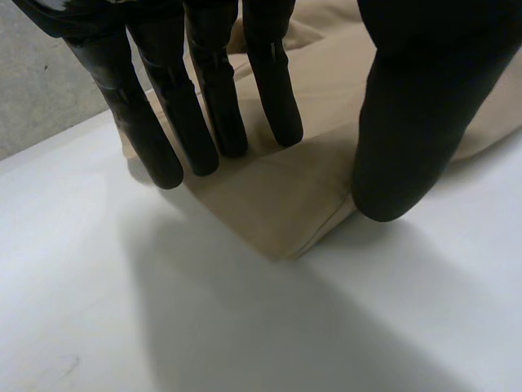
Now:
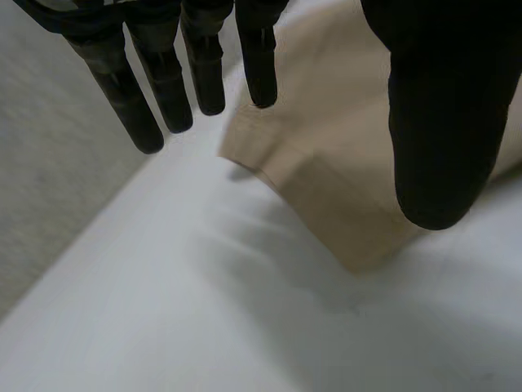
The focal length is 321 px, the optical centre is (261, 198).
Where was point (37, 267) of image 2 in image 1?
[12, 144]
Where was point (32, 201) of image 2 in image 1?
[29, 83]
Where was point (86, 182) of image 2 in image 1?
[84, 86]
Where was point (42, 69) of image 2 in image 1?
out of view
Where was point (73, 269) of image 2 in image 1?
[45, 150]
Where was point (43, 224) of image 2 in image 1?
[32, 107]
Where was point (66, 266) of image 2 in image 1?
[39, 148]
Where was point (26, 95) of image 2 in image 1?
out of view
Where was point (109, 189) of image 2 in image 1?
[104, 102]
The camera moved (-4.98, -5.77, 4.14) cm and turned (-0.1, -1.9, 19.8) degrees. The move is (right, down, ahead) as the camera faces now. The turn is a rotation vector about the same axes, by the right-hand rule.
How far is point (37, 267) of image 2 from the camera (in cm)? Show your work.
In image 1: (12, 144)
Lens distortion: small
Corrected for the turn = (12, 144) rotated by (0.1, 1.9, -19.8) degrees = (25, 228)
Parallax in y = 228 - 267 = -39 px
Pixels from centre = 228 - 198 = 30 px
Depth = (focal length * move down - pixels from centre * move ahead) / parallax = (321 * (-5.77) - 30 * 4.14) / (-39) = (-1852.17 - 124.2) / (-39) = -1976.37 / (-39) = 50.7 cm
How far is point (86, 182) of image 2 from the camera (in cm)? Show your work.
In image 1: (84, 86)
Lens distortion: small
Corrected for the turn = (84, 86) rotated by (0.1, 1.9, -19.8) degrees = (71, 151)
Parallax in y = 151 - 182 = -31 px
Pixels from centre = 151 - 198 = -47 px
Depth = (focal length * move down - pixels from centre * move ahead) / parallax = (321 * (-5.77) - (-47) * 4.14) / (-31) = (-1852.17 - (-194.58)) / (-31) = -1657.59 / (-31) = 53.5 cm
